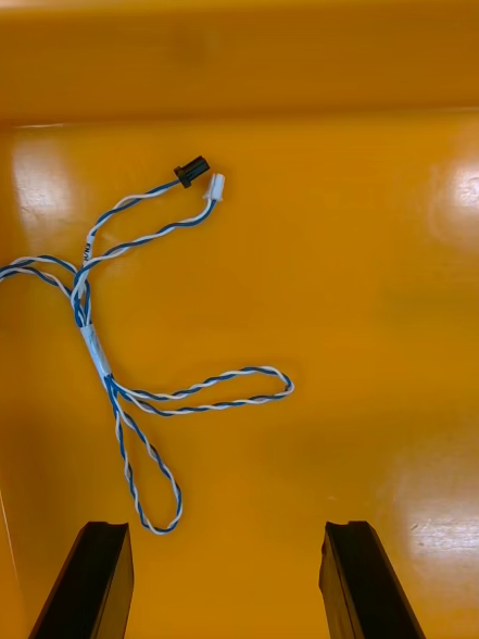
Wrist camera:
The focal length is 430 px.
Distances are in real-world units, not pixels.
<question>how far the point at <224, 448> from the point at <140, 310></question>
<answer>Best guess: 6.3 cm.</answer>
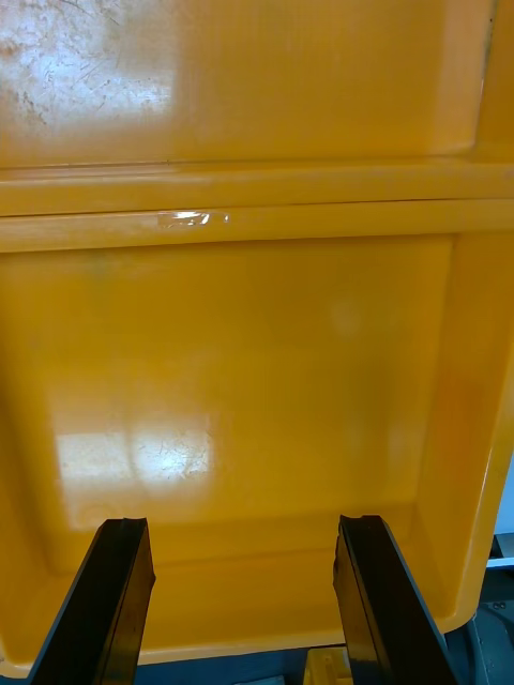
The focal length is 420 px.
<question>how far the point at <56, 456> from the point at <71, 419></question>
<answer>Best guess: 3.4 cm.</answer>
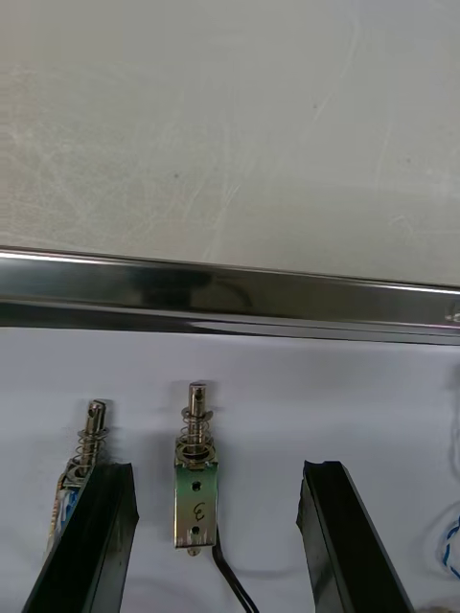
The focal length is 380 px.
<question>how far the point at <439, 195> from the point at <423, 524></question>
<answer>Best guess: 12.7 cm.</answer>
